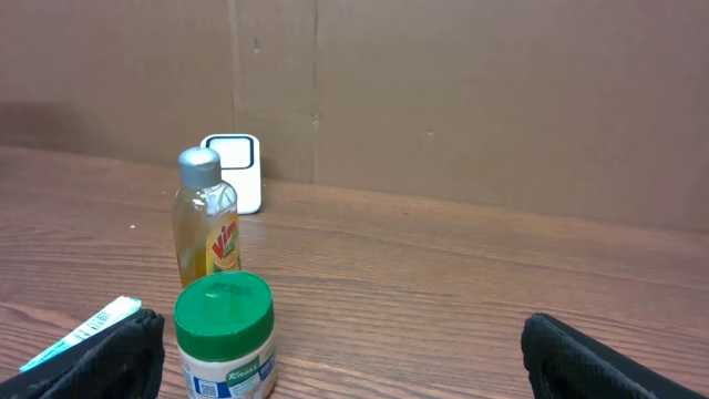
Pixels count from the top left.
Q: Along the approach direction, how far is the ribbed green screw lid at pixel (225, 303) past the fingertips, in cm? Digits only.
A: 12.2
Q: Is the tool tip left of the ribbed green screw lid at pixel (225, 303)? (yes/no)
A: no
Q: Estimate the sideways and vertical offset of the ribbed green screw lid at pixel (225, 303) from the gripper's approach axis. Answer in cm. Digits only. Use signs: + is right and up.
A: (-8.7, -9.7)
